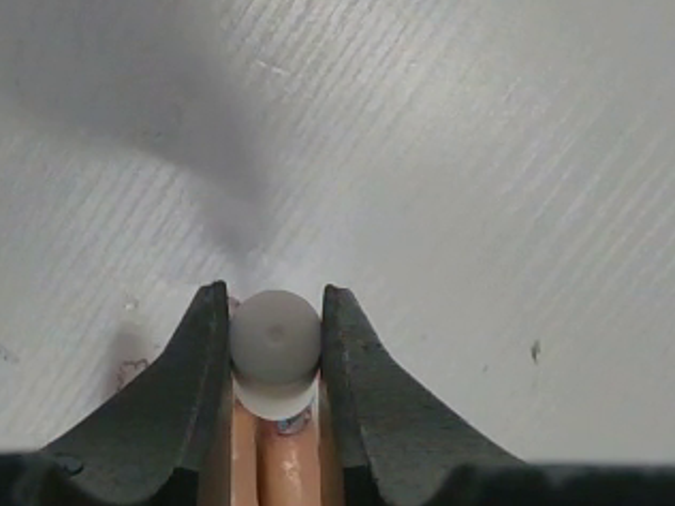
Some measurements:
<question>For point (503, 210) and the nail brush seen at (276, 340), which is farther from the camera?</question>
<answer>point (503, 210)</answer>
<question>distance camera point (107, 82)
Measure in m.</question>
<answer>0.155</answer>
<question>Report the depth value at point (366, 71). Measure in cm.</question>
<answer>16.6</answer>
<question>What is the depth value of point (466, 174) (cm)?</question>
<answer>18.5</answer>
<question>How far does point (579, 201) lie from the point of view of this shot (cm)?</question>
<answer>19.6</answer>
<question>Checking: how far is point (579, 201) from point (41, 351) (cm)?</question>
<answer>12.6</answer>
